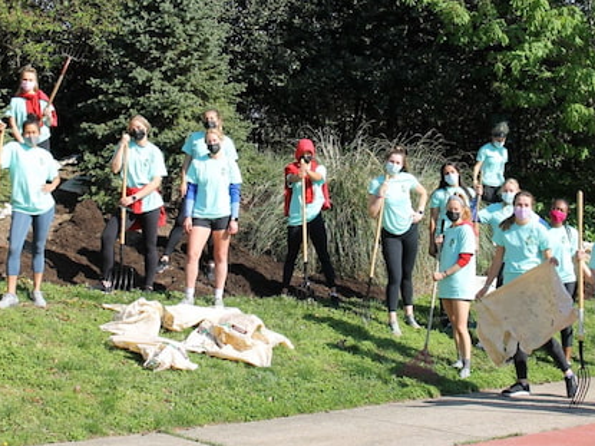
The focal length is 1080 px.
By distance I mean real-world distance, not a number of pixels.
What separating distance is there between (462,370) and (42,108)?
16.3 ft

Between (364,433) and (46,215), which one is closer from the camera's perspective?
(364,433)

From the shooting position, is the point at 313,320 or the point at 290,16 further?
the point at 290,16

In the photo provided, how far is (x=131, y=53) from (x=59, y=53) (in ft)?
10.1

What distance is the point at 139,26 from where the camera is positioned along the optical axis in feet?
48.2

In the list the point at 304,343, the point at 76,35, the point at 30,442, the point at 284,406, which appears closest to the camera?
the point at 30,442

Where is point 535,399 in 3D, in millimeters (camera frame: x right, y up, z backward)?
(2179, -1614, -9907)

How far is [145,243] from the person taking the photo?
11.4 meters

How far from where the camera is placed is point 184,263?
1264cm

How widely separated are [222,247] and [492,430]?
363cm

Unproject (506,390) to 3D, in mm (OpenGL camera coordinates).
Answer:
(1938, -1552, -10027)

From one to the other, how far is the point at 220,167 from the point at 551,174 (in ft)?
33.3

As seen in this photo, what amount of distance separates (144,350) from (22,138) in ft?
8.23

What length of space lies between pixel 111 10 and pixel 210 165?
21.1 ft

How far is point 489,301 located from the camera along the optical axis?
976 centimetres

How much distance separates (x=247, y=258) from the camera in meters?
13.5

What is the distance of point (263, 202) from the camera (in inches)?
593

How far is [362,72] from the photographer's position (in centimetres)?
1896

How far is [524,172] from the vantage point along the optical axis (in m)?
20.1

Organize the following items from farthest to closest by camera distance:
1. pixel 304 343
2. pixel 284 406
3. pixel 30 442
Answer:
pixel 304 343
pixel 284 406
pixel 30 442

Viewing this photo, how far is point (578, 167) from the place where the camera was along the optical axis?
1980 cm

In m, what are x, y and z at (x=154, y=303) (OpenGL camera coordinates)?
(-1.31, -0.73, -10.08)

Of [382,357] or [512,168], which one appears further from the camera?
[512,168]
